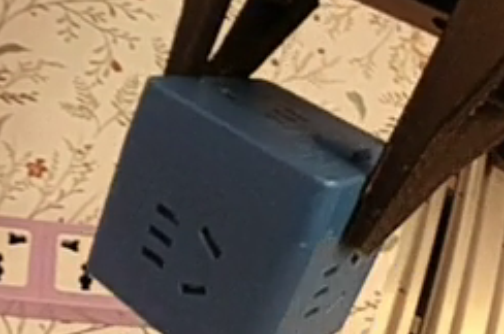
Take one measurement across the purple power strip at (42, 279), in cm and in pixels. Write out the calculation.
True size ≈ 5.4 cm
Opposite edges: (38, 319), (48, 222)
Size in pixels = √((48 − 38)² + (319 − 222)²) = 98 px
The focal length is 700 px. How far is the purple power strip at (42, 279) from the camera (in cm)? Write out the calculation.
Depth = focal length × true size / size in pixels = 700 × 5.4 / 98 = 38.6 cm
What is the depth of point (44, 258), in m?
0.373
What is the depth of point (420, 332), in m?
0.453
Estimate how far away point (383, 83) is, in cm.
57.1
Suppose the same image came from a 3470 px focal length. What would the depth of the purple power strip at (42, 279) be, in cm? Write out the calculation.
Depth = focal length × true size / size in pixels = 3470 × 5.4 / 98 = 191.2 cm
